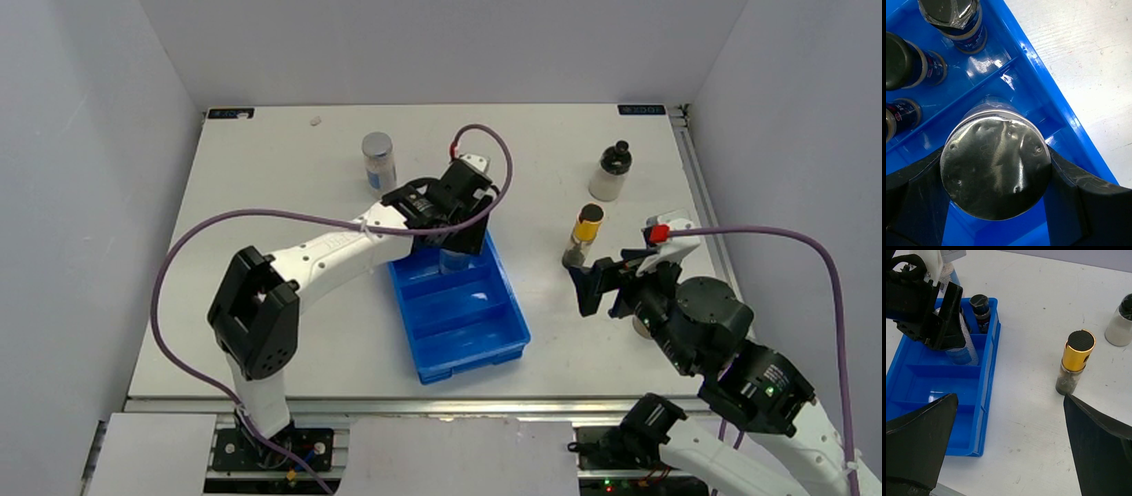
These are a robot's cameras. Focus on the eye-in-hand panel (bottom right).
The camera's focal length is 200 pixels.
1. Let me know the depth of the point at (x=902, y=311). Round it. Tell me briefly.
Roughly 10 inches from the viewpoint.
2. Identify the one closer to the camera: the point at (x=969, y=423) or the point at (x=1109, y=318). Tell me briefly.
the point at (x=969, y=423)
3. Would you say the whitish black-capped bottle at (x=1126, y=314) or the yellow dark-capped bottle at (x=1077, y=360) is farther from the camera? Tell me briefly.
The whitish black-capped bottle is the farther one.
